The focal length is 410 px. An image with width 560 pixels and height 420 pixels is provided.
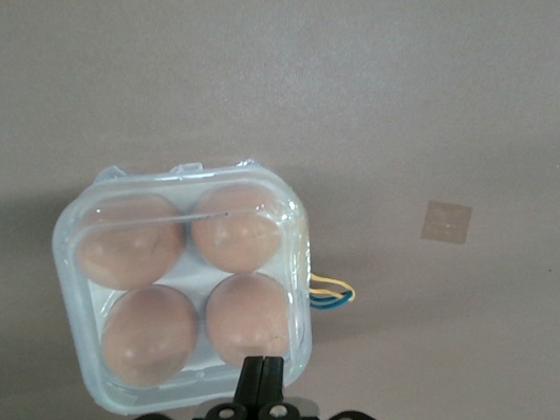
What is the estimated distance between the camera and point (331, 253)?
0.237 metres

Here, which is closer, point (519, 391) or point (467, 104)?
point (467, 104)

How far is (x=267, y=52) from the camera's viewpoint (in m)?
0.215

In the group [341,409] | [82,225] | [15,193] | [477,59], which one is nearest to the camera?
[82,225]

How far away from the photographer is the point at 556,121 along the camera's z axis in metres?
0.245

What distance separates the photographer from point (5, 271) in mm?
213

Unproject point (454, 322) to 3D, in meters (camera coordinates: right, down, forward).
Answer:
(0.113, 0.072, 0.258)

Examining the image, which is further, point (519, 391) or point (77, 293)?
point (519, 391)

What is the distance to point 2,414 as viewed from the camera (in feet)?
0.737

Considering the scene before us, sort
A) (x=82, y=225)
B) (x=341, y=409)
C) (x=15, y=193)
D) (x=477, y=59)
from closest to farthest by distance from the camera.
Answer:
(x=82, y=225), (x=15, y=193), (x=477, y=59), (x=341, y=409)

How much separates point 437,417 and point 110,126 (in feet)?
0.892

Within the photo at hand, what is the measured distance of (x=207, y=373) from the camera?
19.4 cm

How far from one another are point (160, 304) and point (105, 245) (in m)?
0.038

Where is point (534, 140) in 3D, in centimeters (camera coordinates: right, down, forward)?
(15.4, -4.2, 24.5)

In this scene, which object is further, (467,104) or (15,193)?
(467,104)

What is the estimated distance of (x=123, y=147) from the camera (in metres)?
0.212

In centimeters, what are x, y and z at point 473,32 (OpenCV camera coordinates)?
(10.8, -9.9, 22.9)

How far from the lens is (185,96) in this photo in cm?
21.2

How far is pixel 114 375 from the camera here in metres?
0.179

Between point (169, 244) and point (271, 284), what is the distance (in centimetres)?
5.1

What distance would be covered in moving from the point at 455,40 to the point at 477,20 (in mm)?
16

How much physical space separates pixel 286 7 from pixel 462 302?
0.663 ft

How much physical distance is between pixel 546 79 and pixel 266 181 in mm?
184
